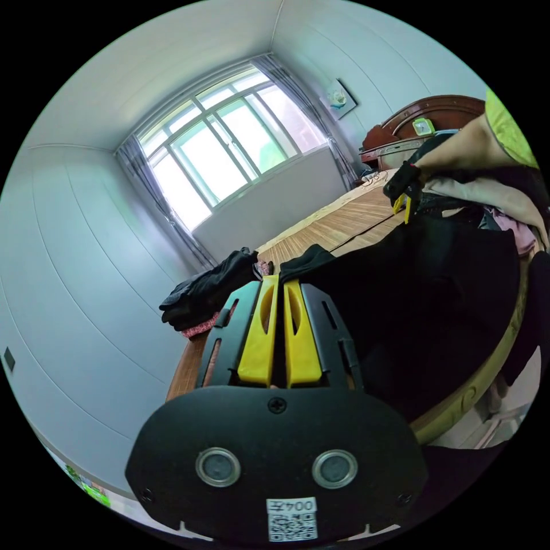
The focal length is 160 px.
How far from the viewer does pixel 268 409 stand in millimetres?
44

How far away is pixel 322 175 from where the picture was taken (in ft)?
7.085

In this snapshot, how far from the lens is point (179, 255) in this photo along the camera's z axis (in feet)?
7.560

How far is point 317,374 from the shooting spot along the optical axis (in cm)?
6.1

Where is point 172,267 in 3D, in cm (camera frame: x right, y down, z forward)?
(-147.1, -17.8, 201.4)

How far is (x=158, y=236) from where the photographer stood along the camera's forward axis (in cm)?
199.1

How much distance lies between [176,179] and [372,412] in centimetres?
299.5

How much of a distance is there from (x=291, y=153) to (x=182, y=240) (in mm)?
2179

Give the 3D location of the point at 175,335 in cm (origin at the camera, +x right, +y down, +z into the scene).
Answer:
(-108.7, 58.8, 147.3)

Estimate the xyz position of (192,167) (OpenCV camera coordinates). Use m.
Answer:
(-1.312, -1.751, 1.951)

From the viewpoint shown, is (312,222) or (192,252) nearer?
(312,222)

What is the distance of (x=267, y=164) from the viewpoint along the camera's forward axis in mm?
2103

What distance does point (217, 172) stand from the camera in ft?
6.747

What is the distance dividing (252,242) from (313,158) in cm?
164.2

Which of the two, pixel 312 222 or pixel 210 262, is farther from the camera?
pixel 210 262

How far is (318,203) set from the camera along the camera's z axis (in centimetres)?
231.9

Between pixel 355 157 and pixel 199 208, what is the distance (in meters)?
2.640

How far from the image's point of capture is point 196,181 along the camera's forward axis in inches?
80.98

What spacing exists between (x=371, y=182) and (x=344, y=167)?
0.913 m
